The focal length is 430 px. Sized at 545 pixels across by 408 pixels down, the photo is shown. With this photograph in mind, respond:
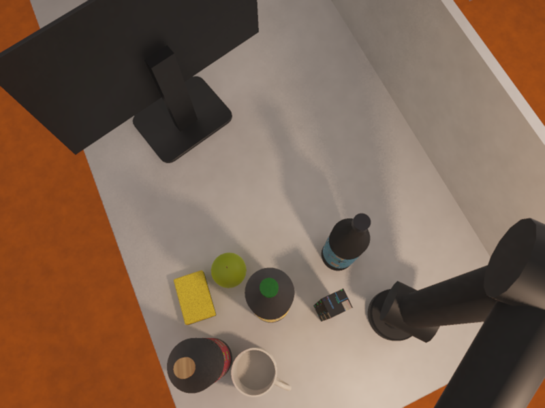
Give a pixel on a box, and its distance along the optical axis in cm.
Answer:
[332,305], 80.4 cm

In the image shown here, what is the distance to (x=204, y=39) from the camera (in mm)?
921

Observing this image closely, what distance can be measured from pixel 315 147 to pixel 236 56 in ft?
1.119

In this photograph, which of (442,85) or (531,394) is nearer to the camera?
(531,394)

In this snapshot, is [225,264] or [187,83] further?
[187,83]

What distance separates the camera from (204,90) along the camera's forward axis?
1.134 metres

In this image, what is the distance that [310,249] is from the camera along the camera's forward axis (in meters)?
1.015

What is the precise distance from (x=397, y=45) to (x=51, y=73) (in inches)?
29.03

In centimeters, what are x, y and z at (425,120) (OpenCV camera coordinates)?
(36.5, -20.1, 102.5)

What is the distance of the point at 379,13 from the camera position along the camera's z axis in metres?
1.022

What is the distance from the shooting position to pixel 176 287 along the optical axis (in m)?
0.965

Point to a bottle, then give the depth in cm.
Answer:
(198,364), 67.6 cm

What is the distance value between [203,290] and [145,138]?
0.418 metres

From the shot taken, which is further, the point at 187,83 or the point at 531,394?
the point at 187,83

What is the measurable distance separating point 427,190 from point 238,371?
616 millimetres

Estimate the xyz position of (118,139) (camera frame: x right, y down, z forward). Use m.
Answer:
(-0.396, -0.165, 1.104)

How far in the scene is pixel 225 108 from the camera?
1.118 m

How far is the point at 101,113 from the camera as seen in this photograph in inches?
35.06

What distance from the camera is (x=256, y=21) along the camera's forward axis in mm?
992
